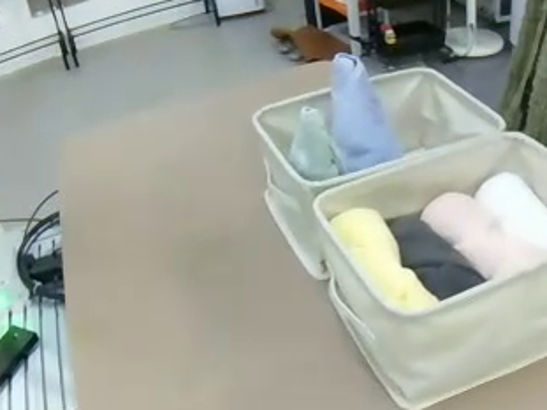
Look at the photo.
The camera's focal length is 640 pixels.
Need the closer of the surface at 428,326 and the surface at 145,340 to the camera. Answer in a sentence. The closer one is the surface at 428,326.
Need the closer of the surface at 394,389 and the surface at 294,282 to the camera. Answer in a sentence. The closer one is the surface at 394,389.
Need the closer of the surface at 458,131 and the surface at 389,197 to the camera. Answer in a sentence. The closer one is the surface at 389,197.
